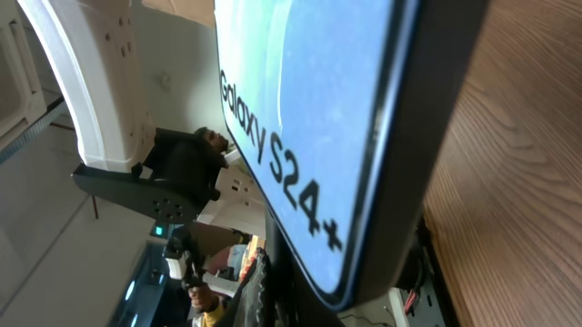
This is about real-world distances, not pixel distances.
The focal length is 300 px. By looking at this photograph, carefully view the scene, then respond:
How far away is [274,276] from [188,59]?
388.0cm

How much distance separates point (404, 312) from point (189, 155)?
1.331ft

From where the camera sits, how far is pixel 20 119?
2.594 m

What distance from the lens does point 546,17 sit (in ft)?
1.274

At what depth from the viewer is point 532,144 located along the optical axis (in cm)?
35.6

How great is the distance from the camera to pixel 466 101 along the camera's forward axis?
0.490 m

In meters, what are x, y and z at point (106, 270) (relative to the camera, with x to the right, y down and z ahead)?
(-2.323, 1.386, 3.743)

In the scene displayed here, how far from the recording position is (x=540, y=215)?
32.3 cm

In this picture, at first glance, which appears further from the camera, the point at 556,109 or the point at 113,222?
the point at 113,222

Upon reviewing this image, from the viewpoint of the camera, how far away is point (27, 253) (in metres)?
3.121

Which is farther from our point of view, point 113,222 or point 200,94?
point 113,222

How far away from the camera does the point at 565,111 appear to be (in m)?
0.330

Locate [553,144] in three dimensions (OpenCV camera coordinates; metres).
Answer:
(0.301, -0.019, 0.332)

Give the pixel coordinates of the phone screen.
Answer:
(300, 118)

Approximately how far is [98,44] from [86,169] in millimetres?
139

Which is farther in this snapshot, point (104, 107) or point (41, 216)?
point (41, 216)

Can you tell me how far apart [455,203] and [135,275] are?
175.51 inches

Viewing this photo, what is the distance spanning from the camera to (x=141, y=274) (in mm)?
4016
